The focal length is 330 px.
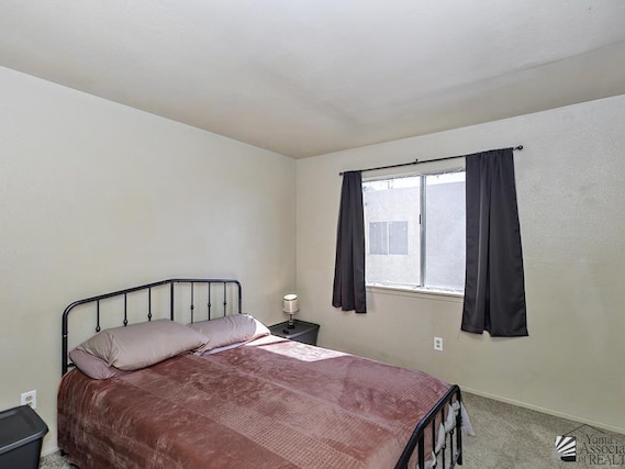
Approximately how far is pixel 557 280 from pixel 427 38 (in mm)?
2204

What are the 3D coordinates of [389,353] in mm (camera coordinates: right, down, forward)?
(829, 1281, 3576)

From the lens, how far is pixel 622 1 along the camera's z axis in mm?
1492

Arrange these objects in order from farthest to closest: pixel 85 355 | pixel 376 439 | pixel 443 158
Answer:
pixel 443 158, pixel 85 355, pixel 376 439

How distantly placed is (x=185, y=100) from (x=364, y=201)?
218cm

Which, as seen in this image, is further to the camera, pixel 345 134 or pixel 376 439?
pixel 345 134

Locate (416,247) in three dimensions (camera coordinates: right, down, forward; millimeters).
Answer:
(1096, 138, 3486)

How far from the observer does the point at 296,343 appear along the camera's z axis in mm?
2904

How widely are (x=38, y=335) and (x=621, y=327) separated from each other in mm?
4131

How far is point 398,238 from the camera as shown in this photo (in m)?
3.63

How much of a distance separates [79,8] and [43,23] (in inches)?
11.4

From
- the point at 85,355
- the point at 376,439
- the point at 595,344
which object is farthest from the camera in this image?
the point at 595,344

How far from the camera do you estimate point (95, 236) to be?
2450 mm

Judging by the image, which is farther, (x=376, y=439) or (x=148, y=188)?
(x=148, y=188)

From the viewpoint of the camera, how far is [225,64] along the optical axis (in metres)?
1.99

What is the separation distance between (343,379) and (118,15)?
2.35 metres

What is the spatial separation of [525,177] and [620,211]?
26.4 inches

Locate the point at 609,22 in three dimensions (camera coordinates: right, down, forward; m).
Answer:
(1.45, -1.04, 1.63)

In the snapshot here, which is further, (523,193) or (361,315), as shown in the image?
(361,315)

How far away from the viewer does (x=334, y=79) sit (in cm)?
220

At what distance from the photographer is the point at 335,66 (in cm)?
203

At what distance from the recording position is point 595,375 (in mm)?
2579

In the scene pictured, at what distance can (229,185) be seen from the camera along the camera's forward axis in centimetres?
348
